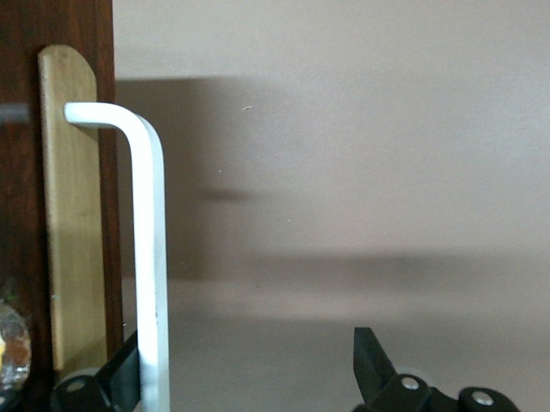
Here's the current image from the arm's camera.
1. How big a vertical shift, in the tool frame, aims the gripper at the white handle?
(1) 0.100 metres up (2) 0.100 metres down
(1) 0.100 metres up
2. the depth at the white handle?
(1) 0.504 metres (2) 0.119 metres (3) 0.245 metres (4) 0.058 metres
(2) 0.119 metres
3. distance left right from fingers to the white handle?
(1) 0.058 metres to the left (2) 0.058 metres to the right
(1) 0.058 metres to the left
